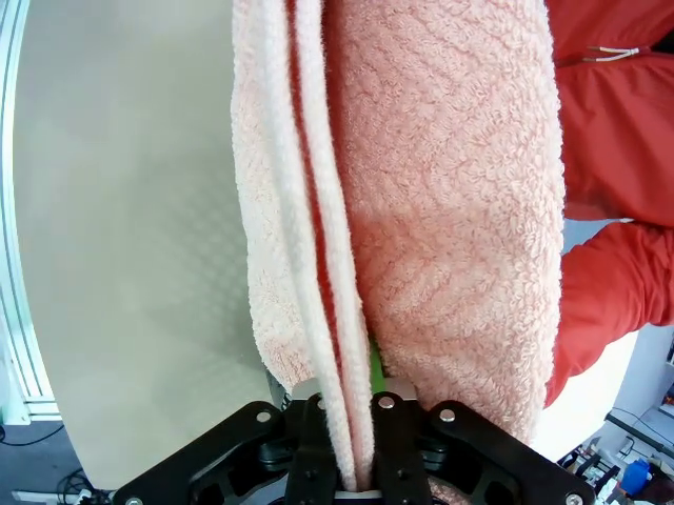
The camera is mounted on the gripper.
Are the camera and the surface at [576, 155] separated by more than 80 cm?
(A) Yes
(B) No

B

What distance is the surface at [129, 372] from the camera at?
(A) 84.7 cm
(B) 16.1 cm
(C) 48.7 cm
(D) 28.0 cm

C

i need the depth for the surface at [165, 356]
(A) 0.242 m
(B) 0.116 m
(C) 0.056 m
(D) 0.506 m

D

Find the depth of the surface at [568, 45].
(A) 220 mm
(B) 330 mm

B

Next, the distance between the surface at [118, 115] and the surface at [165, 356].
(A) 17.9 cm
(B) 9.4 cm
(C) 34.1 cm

C

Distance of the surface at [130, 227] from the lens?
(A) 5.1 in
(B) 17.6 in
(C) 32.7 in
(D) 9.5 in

B

